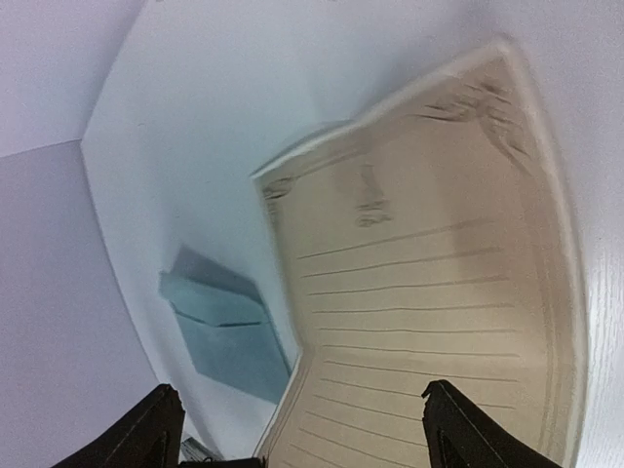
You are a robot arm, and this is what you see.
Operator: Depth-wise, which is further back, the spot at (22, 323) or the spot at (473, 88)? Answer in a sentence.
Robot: Ranking the spot at (22, 323) and the spot at (473, 88) by depth, the farther comes out as the spot at (22, 323).
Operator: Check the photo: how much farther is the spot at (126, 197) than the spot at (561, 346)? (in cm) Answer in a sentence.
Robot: Relative to the spot at (561, 346), the spot at (126, 197) is further back by 32.4 cm.
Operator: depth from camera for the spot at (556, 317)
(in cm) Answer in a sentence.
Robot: The camera is separated from the spot at (556, 317) by 12.1 cm.
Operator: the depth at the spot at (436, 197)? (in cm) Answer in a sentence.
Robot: Seen from the camera, the spot at (436, 197) lies at a depth of 15.0 cm.
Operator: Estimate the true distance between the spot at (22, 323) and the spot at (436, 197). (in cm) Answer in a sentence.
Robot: The direct distance between the spot at (22, 323) and the spot at (436, 197) works out to 72.8 cm.
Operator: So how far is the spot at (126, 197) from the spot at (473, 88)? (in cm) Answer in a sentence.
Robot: As the crow flies, the spot at (126, 197) to the spot at (473, 88) is 46.7 cm.
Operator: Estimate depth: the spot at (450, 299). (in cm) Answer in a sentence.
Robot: Seen from the camera, the spot at (450, 299) lies at a depth of 15.8 cm.
